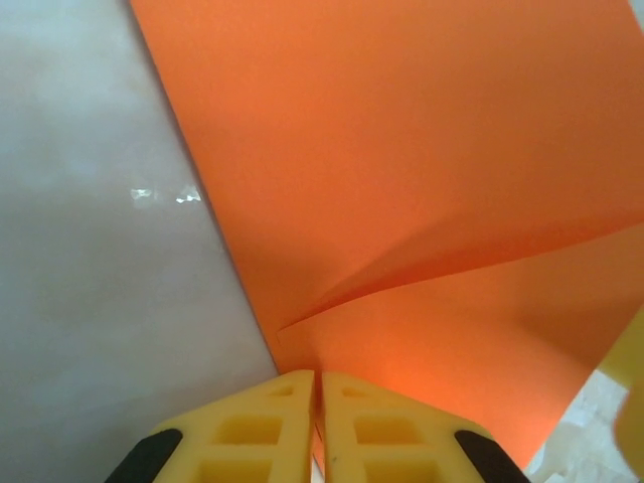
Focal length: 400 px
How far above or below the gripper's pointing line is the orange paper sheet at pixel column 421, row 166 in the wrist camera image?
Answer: 4.5 cm up
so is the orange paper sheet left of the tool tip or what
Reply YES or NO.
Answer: NO
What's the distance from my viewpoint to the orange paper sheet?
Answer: 10.5 cm
